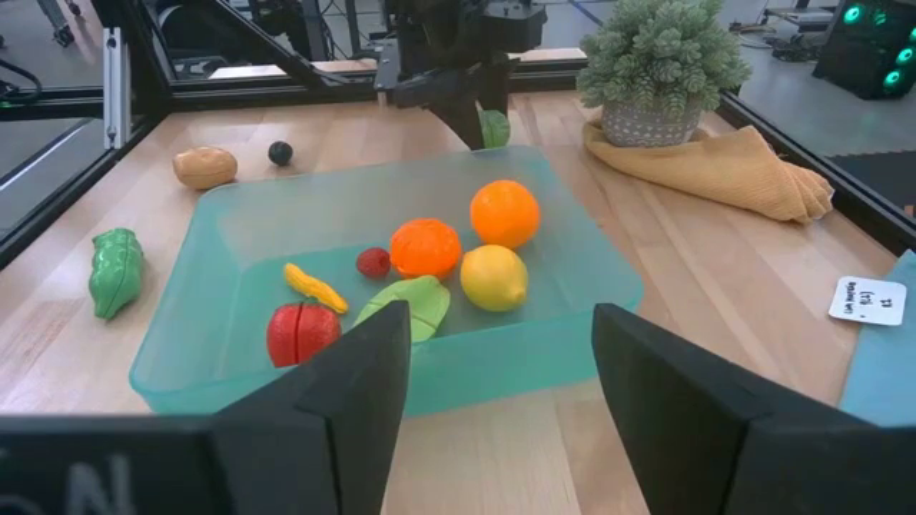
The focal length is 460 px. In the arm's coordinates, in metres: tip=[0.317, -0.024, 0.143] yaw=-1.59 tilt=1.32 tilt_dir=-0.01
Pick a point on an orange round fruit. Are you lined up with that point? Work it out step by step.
Orange round fruit: at (504, 202)
Going straight down, the gripper lands: below the image
Offset right in the image ~ 0.021 m
Offset up in the image ~ 0.223 m
Image right, in the arm's axes = (cos(yaw), sin(yaw)) = (cos(-1.59), sin(-1.59)) = (-0.019, -1.000)
Image up, in the arm's axes = (-sin(yaw), cos(yaw)) = (1.000, -0.019)
Move = offset right * image right + offset up * image up = 0.021 * (-0.019, -1.000) + 0.223 * (1.000, -0.019) = (0.223, -0.025) m
Target = tip + move = (0.317, -0.024) + (0.223, -0.025) = (0.540, -0.049) m
Length of the move = sqrt(0.223**2 + (-0.025)**2) = 0.224 m
Lined up (within 0.02 m)? 0.224 >= 0.02, so no
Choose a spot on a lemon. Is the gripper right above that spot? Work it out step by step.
Lemon: at (494, 271)
Going straight down, the gripper lands: below the image
Offset right in the image ~ 0.009 m
Offset up in the image ~ 0.159 m
Image right, in the arm's axes = (cos(yaw), sin(yaw)) = (cos(-1.59), sin(-1.59)) = (-0.019, -1.000)
Image up, in the arm's axes = (-sin(yaw), cos(yaw)) = (1.000, -0.019)
Move = offset right * image right + offset up * image up = 0.009 * (-0.019, -1.000) + 0.159 * (1.000, -0.019) = (0.159, -0.012) m
Target = tip + move = (0.317, -0.024) + (0.159, -0.012) = (0.476, -0.036) m
Length of the move = sqrt(0.159**2 + (-0.012)**2) = 0.159 m
Lined up (within 0.02 m)? 0.159 >= 0.02, so no
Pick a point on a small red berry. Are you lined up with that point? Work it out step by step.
Small red berry: at (374, 262)
Going straight down, the gripper lands: below the image
Offset right in the image ~ -0.077 m
Offset up in the image ~ 0.199 m
Image right, in the arm's axes = (cos(yaw), sin(yaw)) = (cos(-1.59), sin(-1.59)) = (-0.019, -1.000)
Image up, in the arm's axes = (-sin(yaw), cos(yaw)) = (1.000, -0.019)
Move = offset right * image right + offset up * image up = -0.077 * (-0.019, -1.000) + 0.199 * (1.000, -0.019) = (0.200, 0.073) m
Target = tip + move = (0.317, -0.024) + (0.200, 0.073) = (0.517, 0.049) m
Length of the move = sqrt(0.200**2 + 0.073**2) = 0.213 m
Lined up (within 0.02 m)? 0.213 >= 0.02, so no
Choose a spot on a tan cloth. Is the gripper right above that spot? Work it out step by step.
Tan cloth: at (726, 169)
Going straight down, the gripper lands: below the image
Offset right in the image ~ 0.227 m
Offset up in the image ~ 0.305 m
Image right, in the arm's axes = (cos(yaw), sin(yaw)) = (cos(-1.59), sin(-1.59)) = (-0.019, -1.000)
Image up, in the arm's axes = (-sin(yaw), cos(yaw)) = (1.000, -0.019)
Move = offset right * image right + offset up * image up = 0.227 * (-0.019, -1.000) + 0.305 * (1.000, -0.019) = (0.301, -0.233) m
Target = tip + move = (0.317, -0.024) + (0.301, -0.233) = (0.618, -0.257) m
Length of the move = sqrt(0.301**2 + (-0.233)**2) = 0.381 m
Lined up (within 0.02 m)? 0.381 >= 0.02, so no
